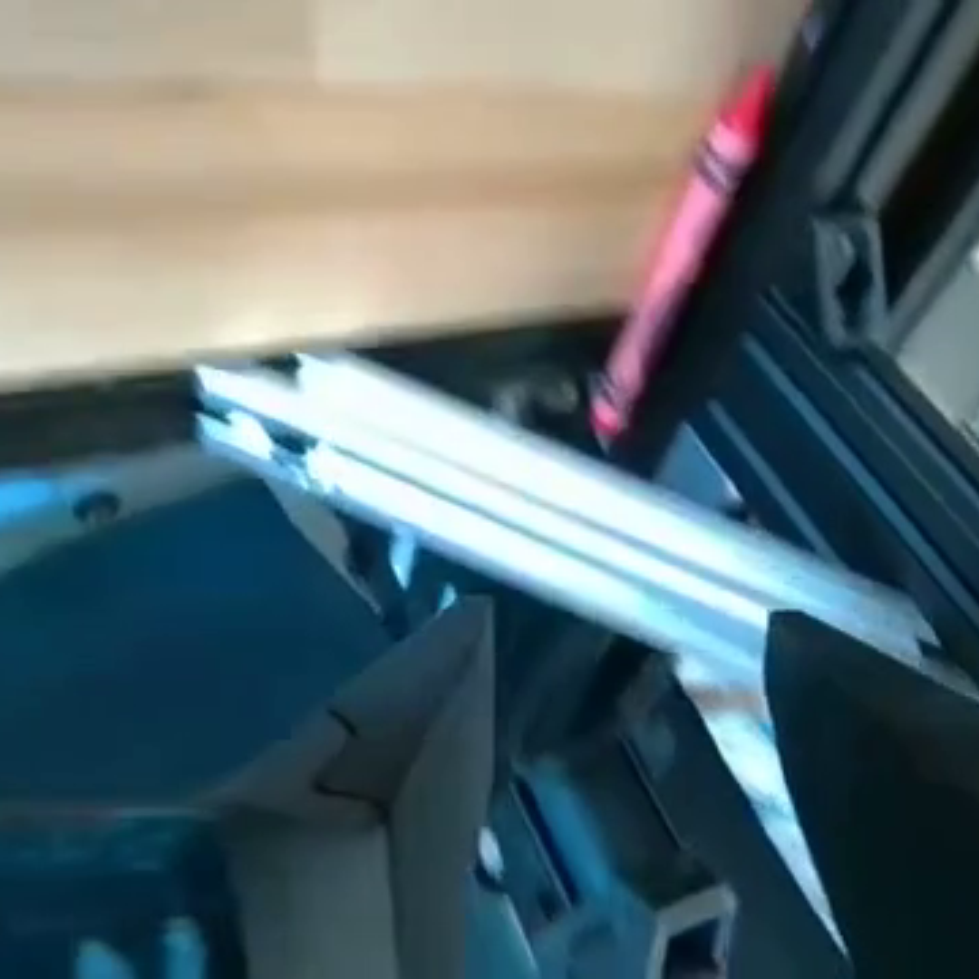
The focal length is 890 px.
The forward offset of the dark frame rail near (961, 518) from the gripper's fingertips along the approach axis is 2 inches.
The horizontal offset in the image from the tool tip to the dark frame rail near (961, 518) is 2 inches to the right.
